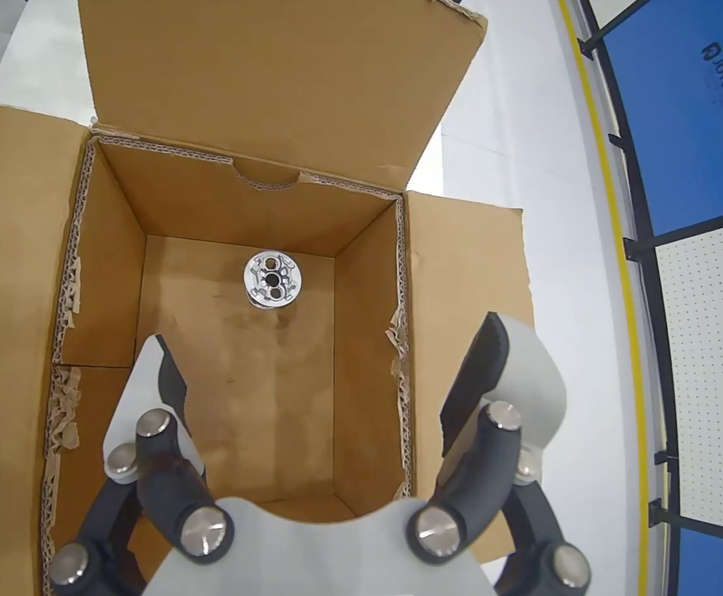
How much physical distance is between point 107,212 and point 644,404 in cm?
228.4

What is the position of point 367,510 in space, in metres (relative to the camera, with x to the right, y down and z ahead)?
(0.004, 0.187, 0.265)

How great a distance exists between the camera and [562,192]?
68.11 inches

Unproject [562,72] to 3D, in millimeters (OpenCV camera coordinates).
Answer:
(1292, -1442, 2017)

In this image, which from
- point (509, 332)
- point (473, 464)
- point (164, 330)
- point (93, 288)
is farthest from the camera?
point (164, 330)

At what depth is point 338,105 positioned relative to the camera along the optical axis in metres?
0.207

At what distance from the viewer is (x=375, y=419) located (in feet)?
0.894

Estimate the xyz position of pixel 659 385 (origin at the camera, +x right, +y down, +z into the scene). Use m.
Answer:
(1.614, 0.480, 1.713)

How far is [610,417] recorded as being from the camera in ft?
5.018

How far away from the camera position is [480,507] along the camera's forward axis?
0.065m

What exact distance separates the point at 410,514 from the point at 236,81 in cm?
22.8

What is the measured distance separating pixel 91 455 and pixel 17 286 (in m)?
0.124

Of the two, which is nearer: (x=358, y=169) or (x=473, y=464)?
(x=473, y=464)

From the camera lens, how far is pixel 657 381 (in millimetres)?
1718

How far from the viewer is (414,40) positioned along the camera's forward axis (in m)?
0.186

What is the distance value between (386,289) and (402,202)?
7.7cm

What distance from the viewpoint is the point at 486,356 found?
0.313 ft

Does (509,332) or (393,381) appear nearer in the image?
(509,332)

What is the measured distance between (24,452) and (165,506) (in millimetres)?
154

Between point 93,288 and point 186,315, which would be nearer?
point 93,288

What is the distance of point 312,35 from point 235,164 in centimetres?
10.0

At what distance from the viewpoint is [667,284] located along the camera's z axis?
1.711 m

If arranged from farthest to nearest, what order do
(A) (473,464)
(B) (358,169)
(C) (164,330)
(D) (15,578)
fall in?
(C) (164,330)
(B) (358,169)
(D) (15,578)
(A) (473,464)
